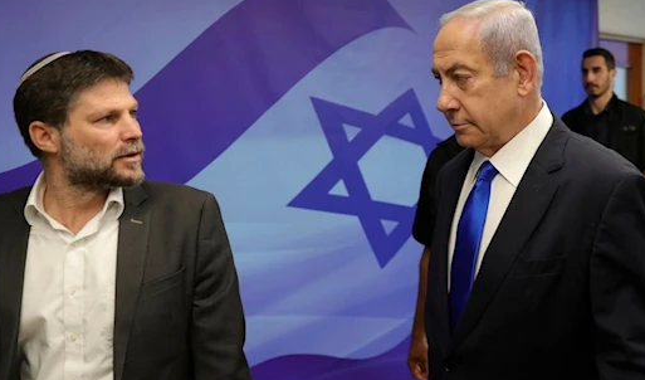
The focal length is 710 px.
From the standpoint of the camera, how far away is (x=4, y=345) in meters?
1.40

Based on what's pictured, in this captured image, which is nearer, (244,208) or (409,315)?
(244,208)

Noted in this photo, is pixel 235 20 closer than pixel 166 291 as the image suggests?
No

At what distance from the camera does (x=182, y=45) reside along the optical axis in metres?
2.52

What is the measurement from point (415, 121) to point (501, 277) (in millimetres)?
2119

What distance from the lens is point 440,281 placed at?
1.49 m

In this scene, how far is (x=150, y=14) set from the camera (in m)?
2.44

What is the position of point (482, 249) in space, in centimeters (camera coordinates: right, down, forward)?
(31, 12, 140)

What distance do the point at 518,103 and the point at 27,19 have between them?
1.56 meters

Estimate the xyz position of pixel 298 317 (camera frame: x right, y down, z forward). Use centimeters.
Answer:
(-10, 52, 288)

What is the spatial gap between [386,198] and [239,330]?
1.82 meters

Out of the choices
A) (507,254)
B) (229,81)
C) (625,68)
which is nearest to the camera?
(507,254)

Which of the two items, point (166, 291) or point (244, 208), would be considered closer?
point (166, 291)

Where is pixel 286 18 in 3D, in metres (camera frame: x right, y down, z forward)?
(-0.14, -0.68, 2.82)

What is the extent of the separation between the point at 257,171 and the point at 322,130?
1.25 ft

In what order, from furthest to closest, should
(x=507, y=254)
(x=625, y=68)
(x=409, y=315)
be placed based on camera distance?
(x=625, y=68) > (x=409, y=315) > (x=507, y=254)

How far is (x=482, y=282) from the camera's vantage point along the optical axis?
1325 millimetres

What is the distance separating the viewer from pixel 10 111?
216 cm

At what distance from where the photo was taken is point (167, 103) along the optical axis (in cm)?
248

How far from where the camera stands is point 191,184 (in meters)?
2.56

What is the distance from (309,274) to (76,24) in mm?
1324

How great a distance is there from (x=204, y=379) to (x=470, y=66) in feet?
2.71

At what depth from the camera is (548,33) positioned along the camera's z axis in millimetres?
4128
